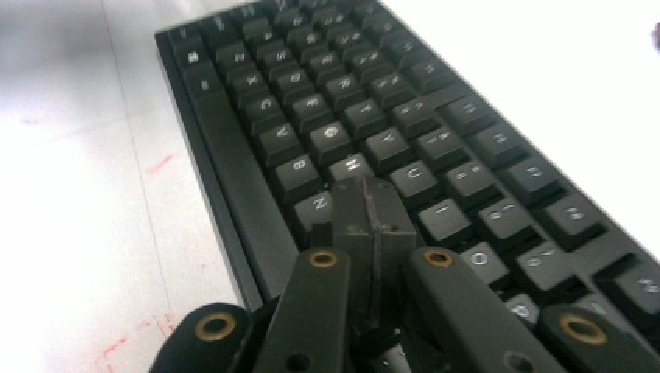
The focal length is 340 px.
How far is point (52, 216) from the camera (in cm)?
14.6
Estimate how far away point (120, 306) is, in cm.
12.5
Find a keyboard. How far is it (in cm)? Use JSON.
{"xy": [321, 101], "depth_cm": 15.1}
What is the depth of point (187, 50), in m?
0.177
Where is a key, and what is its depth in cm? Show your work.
Location: (445, 223)
Edge pixels: (435, 205), (457, 242)
Size in pixels = sqrt((457 - 435)**2 + (242 - 205)**2) = 43 px
Physical size ~ 1.5 cm
Distance = focal length * physical size / size in pixels = 340 * 1.5 / 43 = 11.9 cm
